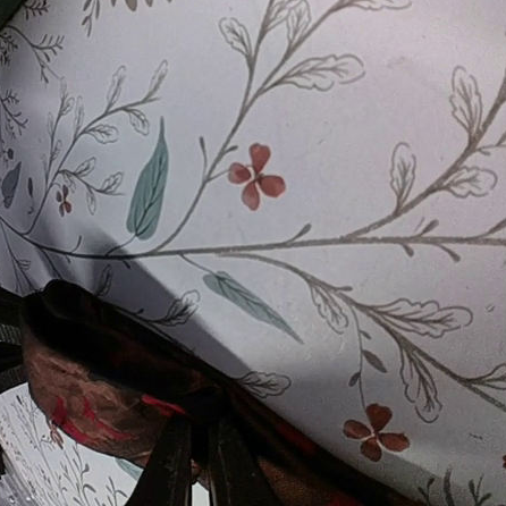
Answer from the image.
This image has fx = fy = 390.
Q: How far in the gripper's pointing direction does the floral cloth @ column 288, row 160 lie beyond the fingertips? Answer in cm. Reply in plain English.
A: The forward offset of the floral cloth @ column 288, row 160 from the gripper's fingertips along the tool axis is 1.5 cm.
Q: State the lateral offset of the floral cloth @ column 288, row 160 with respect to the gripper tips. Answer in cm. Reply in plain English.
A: The arm's lateral step to align the jaws with the floral cloth @ column 288, row 160 is 1.8 cm to the right.
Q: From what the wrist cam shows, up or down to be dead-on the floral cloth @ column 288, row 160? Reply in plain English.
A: Pointing the TCP at the floral cloth @ column 288, row 160 means moving it in the image up.
